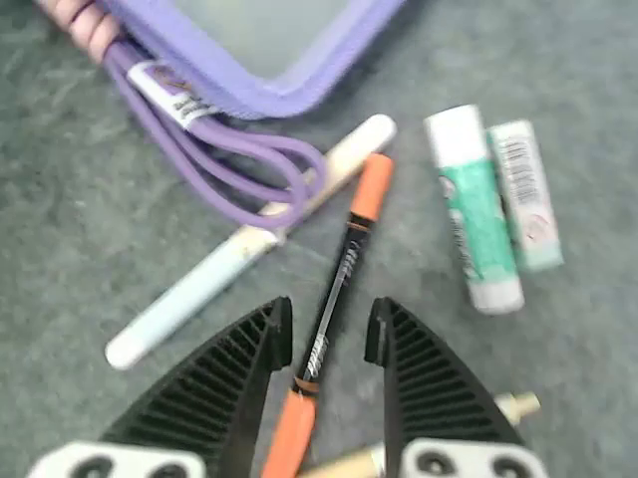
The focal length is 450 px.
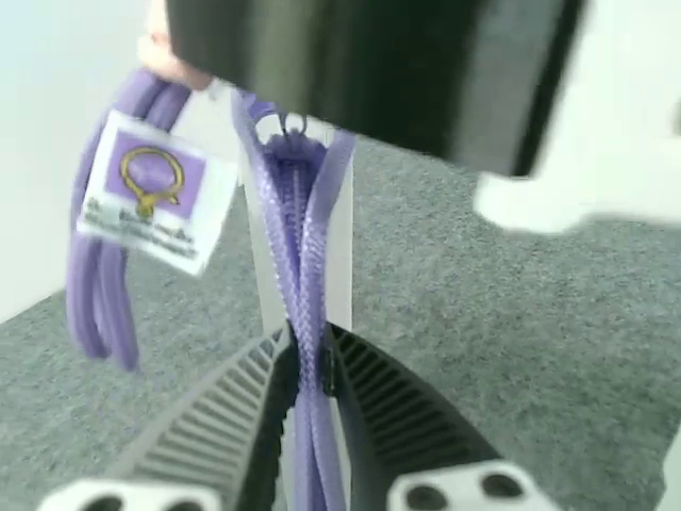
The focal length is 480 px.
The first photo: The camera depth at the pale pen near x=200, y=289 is 17.1 centimetres.
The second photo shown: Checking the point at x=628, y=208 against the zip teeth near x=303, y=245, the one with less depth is the point at x=628, y=208.
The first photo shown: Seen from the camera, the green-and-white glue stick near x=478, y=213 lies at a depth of 17.7 centimetres.
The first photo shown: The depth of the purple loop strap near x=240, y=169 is 18.3 centimetres.
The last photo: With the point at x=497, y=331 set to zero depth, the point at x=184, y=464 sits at -26.6 centimetres.
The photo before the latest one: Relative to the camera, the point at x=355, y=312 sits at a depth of 19.0 centimetres.
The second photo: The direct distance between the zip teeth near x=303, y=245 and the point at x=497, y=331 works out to 26.2 centimetres.
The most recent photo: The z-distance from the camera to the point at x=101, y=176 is 11.3 centimetres.
